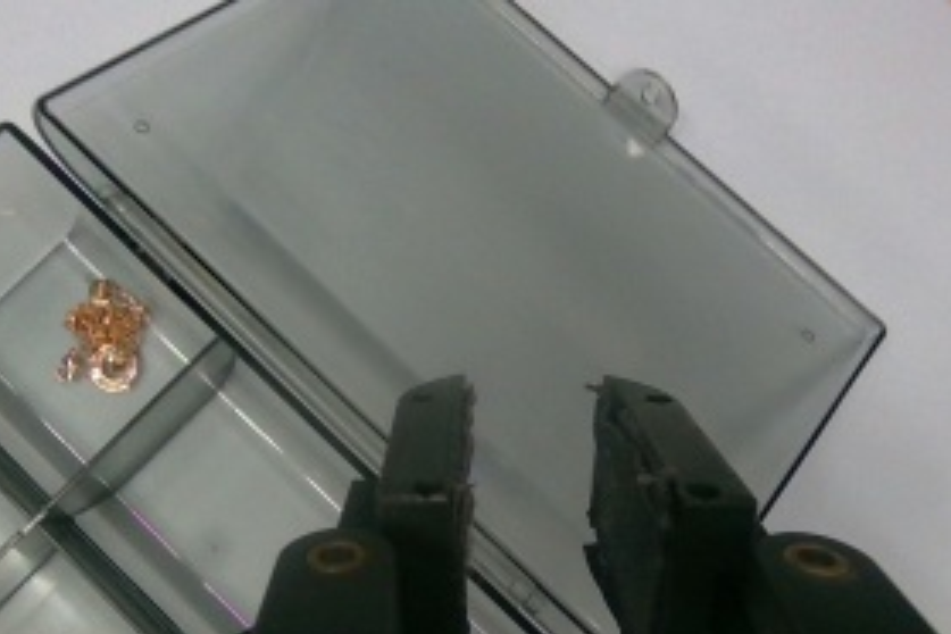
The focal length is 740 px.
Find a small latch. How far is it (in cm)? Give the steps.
Location: (642, 103)
Edges: (619, 79), (670, 129)
Size in pixels = sqrt((670 - 619)^2 + (129 - 79)^2) = 71 px
Physical size ≈ 2.1 cm
Depth = focal length * physical size / size in pixels = 740 * 2.1 / 71 = 21.9 cm
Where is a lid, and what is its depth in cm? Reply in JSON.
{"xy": [427, 209], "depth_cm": 20.7}
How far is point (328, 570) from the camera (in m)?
0.071
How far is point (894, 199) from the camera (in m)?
0.213
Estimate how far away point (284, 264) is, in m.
0.204
